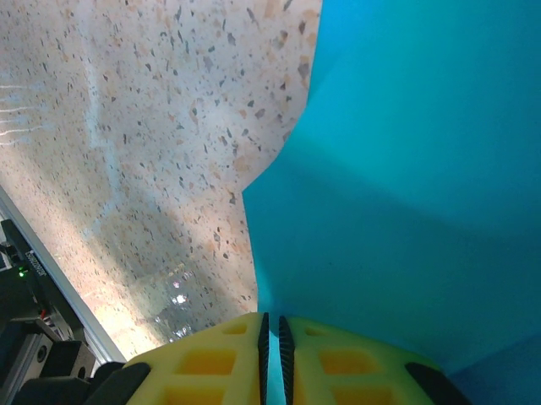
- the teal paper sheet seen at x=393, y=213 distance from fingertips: 5.2 cm
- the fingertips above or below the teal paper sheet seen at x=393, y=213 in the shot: below
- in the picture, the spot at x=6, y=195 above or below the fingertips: above
